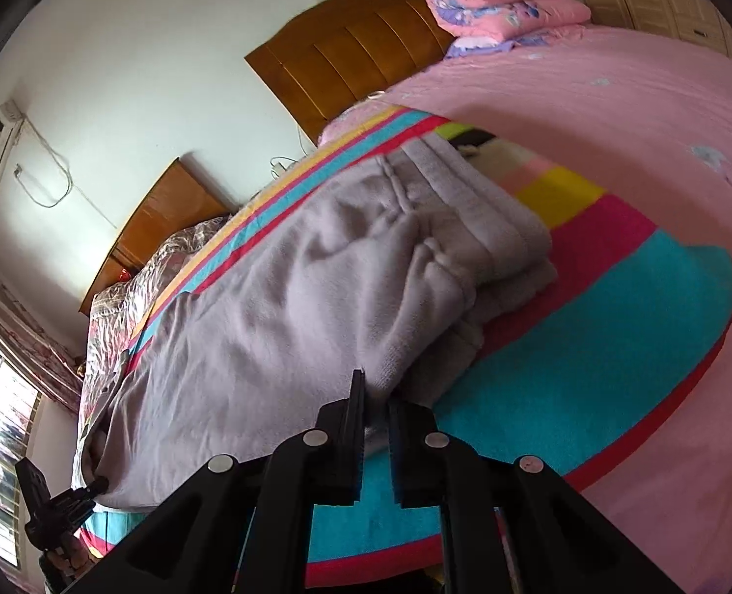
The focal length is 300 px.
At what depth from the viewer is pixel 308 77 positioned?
3.590ft

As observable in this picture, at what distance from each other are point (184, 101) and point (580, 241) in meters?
1.731

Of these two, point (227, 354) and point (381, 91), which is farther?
point (381, 91)

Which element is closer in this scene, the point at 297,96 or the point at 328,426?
the point at 328,426

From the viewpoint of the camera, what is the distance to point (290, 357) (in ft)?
0.539

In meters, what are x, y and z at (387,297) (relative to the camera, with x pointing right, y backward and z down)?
(0.009, -0.135, 0.000)

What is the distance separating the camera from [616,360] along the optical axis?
85 millimetres

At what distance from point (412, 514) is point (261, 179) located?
5.518 feet

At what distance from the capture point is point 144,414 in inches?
10.39

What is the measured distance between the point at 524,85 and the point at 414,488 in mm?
742

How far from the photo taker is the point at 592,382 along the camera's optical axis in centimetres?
8.7

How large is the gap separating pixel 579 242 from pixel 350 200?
150 mm

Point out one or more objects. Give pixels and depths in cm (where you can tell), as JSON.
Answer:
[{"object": "wooden headboard", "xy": [352, 46], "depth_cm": 102.1}, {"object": "pants", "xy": [274, 296], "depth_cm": 20.6}, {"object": "rolled pink quilt", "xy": [500, 11]}, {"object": "pink sheet", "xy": [618, 128]}, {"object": "blanket", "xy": [593, 335], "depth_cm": 9.6}]

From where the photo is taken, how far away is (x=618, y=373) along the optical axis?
0.268ft

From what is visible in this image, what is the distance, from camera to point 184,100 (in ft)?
3.609

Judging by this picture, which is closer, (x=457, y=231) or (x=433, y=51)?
(x=457, y=231)

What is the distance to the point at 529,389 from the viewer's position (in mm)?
101

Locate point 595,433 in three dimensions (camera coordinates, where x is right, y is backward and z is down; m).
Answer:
(0.080, -0.076, 0.048)
